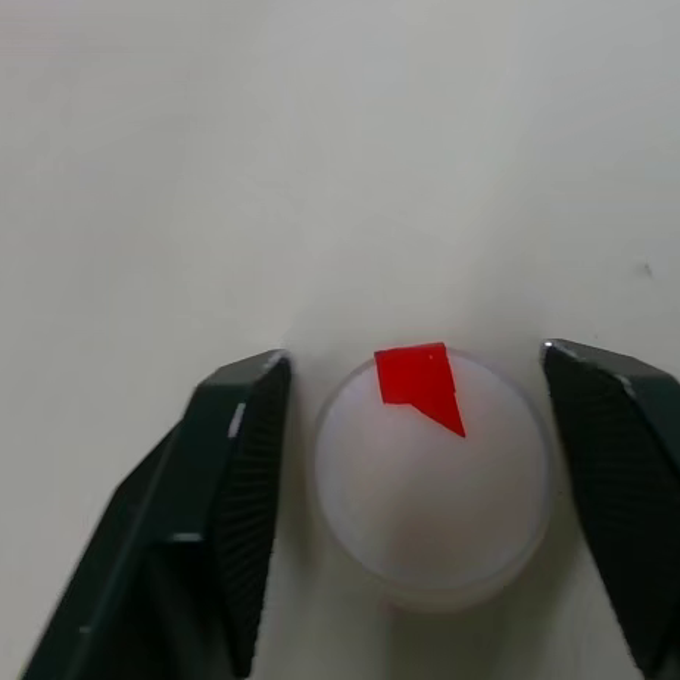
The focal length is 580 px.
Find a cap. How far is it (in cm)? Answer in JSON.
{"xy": [431, 473], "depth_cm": 8.8}
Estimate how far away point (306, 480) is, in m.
0.098
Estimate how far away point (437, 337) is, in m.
0.104
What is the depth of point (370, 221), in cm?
11.8
